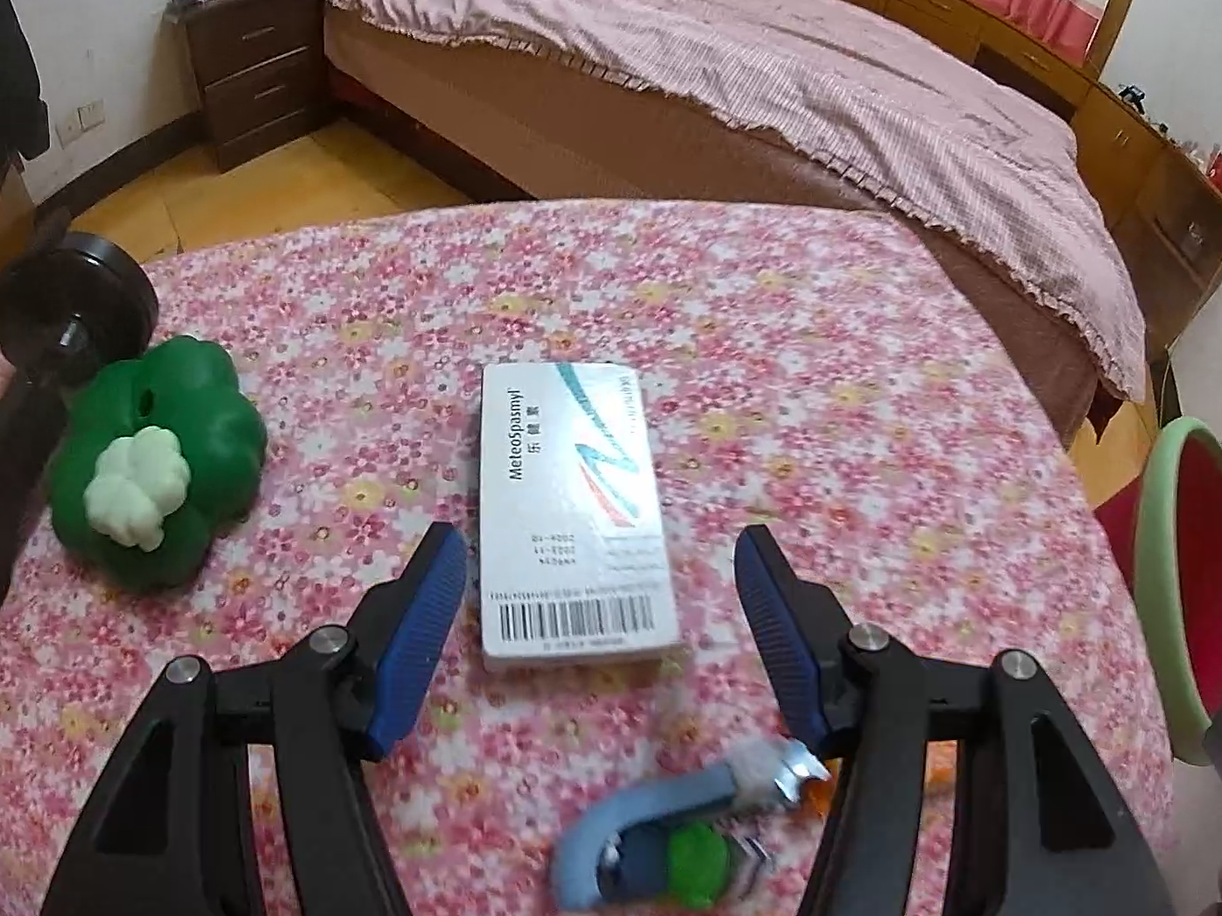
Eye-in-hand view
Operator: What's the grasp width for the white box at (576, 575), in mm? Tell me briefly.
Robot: The span of the white box at (576, 575) from edge to edge is 47 millimeters.
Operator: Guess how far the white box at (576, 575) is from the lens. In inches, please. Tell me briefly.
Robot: The white box at (576, 575) is at a depth of 5.0 inches.
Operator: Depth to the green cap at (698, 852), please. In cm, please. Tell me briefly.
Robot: Along the camera's viewing axis, the green cap at (698, 852) is 9.2 centimeters out.
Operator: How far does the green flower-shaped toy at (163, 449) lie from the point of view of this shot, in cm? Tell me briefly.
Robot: The distance from the camera to the green flower-shaped toy at (163, 449) is 11.2 centimeters.
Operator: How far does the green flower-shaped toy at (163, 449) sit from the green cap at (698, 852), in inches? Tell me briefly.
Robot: From the green cap at (698, 852) to the green flower-shaped toy at (163, 449) it is 6.8 inches.
